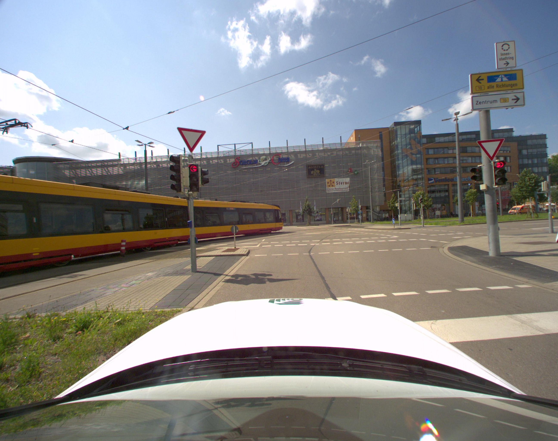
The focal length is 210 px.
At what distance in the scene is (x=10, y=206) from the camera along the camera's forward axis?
8482mm

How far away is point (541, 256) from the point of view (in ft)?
21.5

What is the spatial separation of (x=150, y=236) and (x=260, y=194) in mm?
51403

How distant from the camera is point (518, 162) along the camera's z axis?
69.0 metres

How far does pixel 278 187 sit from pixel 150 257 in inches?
2131

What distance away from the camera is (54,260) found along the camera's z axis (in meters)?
7.89

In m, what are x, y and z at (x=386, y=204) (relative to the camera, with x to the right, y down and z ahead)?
(32.97, -4.58, 66.12)

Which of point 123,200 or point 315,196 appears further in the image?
point 315,196

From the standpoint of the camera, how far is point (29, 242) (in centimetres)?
731

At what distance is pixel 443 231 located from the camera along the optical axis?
16.9 meters

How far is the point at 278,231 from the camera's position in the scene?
26250mm

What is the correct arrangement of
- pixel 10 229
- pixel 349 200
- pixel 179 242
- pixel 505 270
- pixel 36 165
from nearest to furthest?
pixel 505 270 < pixel 10 229 < pixel 179 242 < pixel 349 200 < pixel 36 165

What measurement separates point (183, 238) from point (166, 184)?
193 ft

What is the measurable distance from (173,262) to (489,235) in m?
18.1

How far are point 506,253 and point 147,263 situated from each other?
514 inches

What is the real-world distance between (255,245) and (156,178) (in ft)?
214

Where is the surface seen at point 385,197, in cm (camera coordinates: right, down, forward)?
(3244, -680, 6614)

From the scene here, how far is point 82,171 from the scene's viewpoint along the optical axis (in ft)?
220

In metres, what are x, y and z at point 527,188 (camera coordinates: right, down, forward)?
(29.15, -3.57, 24.89)

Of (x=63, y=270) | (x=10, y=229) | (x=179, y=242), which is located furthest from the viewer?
(x=179, y=242)

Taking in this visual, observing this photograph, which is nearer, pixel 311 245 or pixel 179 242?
pixel 311 245

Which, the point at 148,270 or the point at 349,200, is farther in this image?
the point at 349,200

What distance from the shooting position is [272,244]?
1265 centimetres
